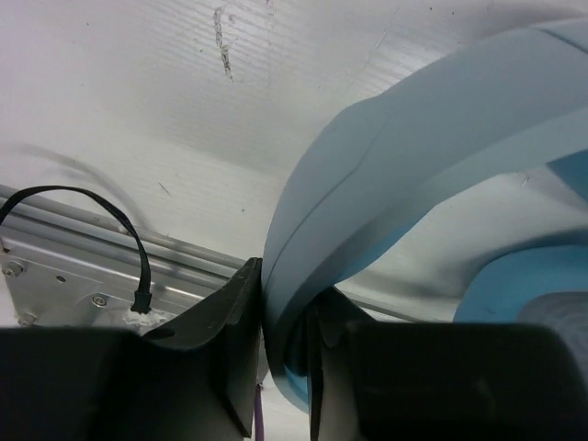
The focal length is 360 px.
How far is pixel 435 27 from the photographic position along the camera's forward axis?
0.14 meters

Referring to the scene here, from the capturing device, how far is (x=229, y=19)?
0.15m

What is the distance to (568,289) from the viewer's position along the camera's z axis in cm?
19.0

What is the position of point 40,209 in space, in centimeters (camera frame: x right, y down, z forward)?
(-16.2, -1.0, 22.4)

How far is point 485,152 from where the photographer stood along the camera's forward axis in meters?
0.07

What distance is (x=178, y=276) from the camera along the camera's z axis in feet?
0.81

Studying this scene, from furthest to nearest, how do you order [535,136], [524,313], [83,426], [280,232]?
[524,313], [280,232], [535,136], [83,426]

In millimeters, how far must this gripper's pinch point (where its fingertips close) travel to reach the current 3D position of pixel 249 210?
66

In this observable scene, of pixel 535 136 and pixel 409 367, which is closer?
pixel 409 367

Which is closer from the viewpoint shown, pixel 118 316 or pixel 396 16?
pixel 396 16

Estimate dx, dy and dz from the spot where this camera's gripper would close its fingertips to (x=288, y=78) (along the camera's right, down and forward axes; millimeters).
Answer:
(2, -82, 10)

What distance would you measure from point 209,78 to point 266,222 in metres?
0.08

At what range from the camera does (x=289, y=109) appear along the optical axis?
16.8cm

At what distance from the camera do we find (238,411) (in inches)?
3.36

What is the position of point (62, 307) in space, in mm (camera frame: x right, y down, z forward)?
(-167, 58, 253)

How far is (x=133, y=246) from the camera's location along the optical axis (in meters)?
0.23

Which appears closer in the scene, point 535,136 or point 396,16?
point 535,136

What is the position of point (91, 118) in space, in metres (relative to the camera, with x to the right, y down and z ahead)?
(-0.105, -0.055, 0.182)

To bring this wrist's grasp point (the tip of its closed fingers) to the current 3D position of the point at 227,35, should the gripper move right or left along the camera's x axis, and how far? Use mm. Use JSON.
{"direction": "left", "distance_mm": 24}

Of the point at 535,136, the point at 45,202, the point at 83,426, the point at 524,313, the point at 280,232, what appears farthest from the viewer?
the point at 45,202

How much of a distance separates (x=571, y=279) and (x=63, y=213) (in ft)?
0.98

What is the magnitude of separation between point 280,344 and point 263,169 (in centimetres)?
10.3

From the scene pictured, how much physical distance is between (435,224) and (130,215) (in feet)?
0.59

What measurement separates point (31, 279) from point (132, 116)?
0.15 meters

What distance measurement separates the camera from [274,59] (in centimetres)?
15.5

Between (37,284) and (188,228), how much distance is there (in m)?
0.12

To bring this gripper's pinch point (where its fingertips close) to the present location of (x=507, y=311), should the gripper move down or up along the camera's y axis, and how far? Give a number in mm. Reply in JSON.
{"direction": "down", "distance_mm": 31}
